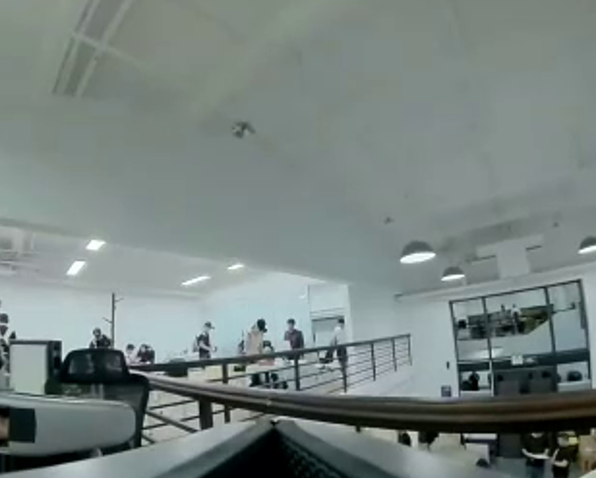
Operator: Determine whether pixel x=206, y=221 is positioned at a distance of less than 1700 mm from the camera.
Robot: No
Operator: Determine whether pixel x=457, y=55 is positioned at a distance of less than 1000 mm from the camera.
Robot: No
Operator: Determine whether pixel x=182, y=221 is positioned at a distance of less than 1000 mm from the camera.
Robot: No
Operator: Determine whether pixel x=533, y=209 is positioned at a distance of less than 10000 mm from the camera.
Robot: Yes
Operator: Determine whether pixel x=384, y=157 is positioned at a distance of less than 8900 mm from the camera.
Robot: Yes
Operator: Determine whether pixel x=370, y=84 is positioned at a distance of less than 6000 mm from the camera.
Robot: Yes
